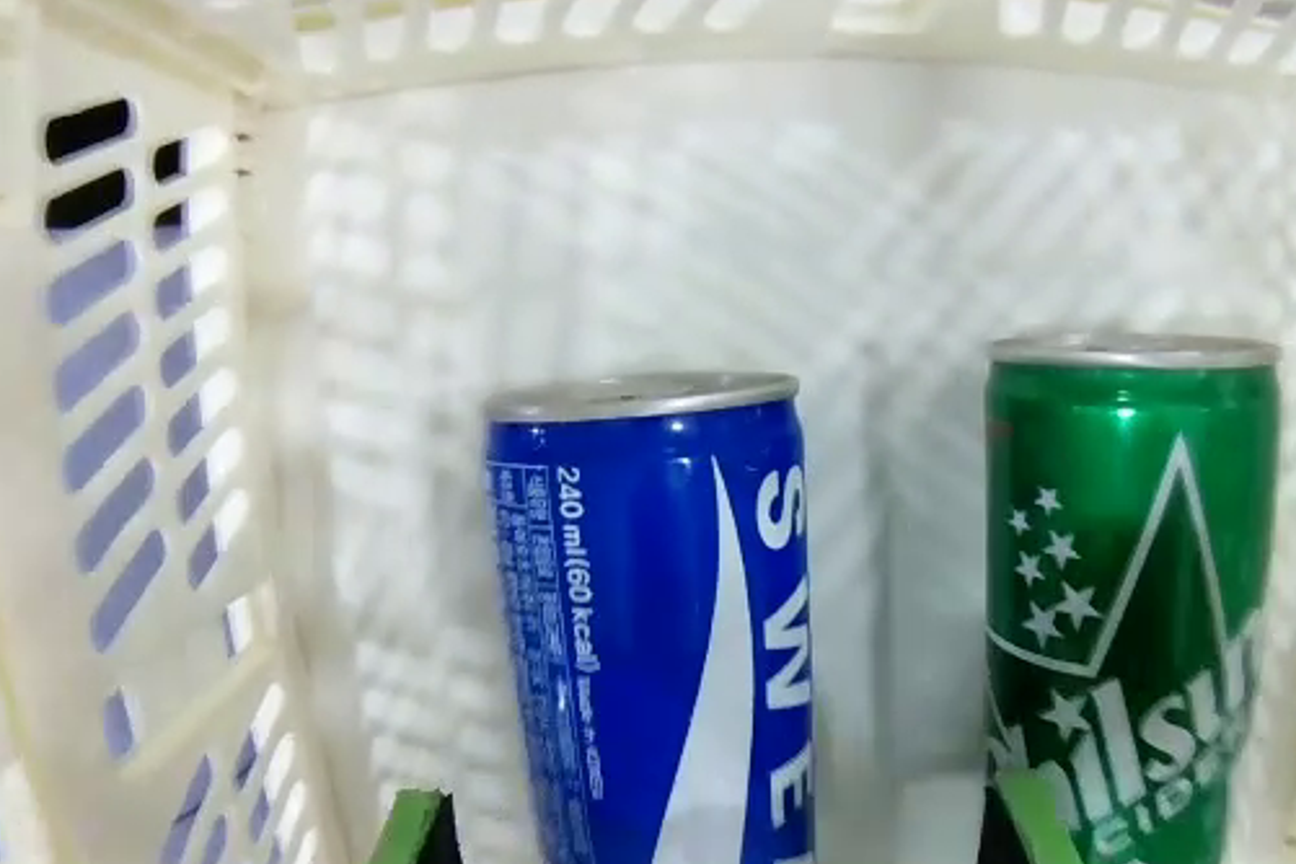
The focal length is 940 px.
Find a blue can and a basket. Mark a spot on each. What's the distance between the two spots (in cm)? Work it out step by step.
Blue can: at (660, 738), depth ≈ 14.0 cm
Basket: at (156, 428), depth ≈ 13.0 cm
Difference across the image ≈ 9.4 cm
Depth difference = 14.0 - 13.0 = 1.0 cm
Distance = √(difference across the image² + depth difference²) = √(9.4² + 1.0²) = 9.5 cm
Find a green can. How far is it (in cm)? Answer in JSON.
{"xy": [1126, 609], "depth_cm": 13.7}
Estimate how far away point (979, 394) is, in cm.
17.4
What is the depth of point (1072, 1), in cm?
12.8
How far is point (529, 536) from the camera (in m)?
0.14
